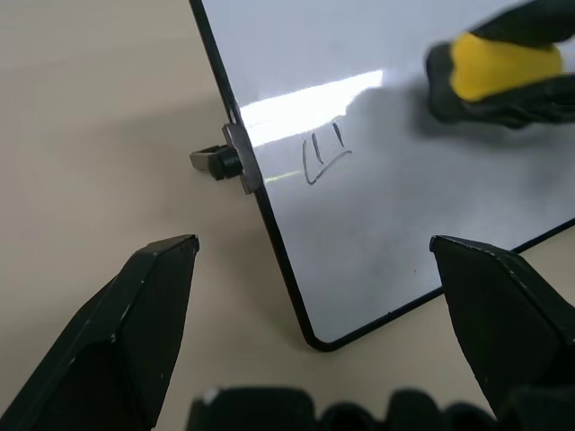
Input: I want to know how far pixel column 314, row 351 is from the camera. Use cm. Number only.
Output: 19.4
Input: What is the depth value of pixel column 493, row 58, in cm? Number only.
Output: 16.4
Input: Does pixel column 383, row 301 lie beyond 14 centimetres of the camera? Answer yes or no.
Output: Yes.
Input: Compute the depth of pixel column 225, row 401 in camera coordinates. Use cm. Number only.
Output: 4.9
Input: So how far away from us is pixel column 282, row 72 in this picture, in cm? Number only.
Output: 17.7
